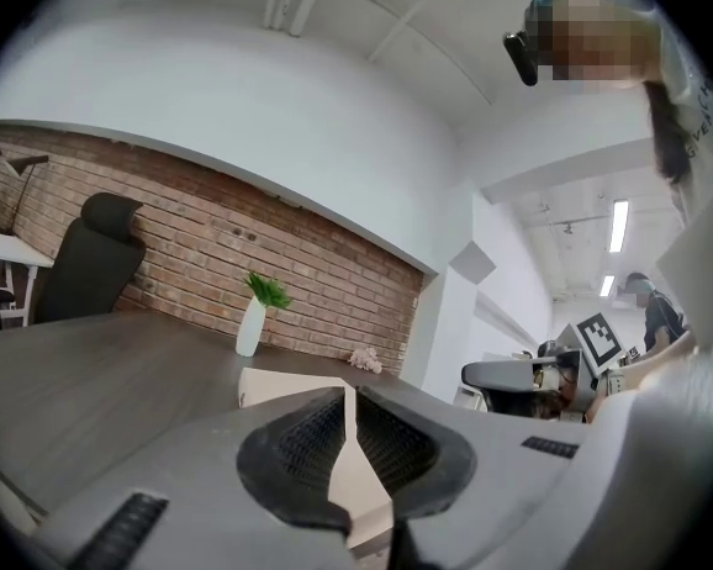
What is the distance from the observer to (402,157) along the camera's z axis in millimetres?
1099

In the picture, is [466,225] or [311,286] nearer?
[311,286]

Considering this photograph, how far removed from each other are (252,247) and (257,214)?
165 millimetres

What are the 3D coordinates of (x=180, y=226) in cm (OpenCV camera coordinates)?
(-77.4, -26.8, 62.0)

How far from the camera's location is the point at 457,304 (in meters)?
1.184

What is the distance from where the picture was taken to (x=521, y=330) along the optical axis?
6.854 ft

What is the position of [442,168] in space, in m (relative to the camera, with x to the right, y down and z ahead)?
(0.700, -0.953, 1.318)

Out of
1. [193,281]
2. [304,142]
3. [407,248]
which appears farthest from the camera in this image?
[407,248]

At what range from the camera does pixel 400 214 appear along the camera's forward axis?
1.051 metres

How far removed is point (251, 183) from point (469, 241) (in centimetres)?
124.0

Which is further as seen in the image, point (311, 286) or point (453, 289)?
point (453, 289)

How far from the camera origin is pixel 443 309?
3.655 feet

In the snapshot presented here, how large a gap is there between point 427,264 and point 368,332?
56.3 cm

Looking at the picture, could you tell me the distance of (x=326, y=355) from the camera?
0.927 m

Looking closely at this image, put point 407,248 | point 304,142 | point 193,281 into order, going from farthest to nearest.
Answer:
point 407,248 → point 304,142 → point 193,281

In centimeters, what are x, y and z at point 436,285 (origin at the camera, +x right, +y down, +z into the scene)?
(52.8, 0.2, 118.9)

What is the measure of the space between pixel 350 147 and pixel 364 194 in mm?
296

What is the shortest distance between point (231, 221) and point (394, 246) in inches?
32.87

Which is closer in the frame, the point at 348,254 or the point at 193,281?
the point at 193,281

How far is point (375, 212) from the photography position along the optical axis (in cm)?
96.2

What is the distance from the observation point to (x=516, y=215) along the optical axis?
6.906ft

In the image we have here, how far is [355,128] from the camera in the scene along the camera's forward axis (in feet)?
3.052

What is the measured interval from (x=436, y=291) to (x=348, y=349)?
26.42 inches
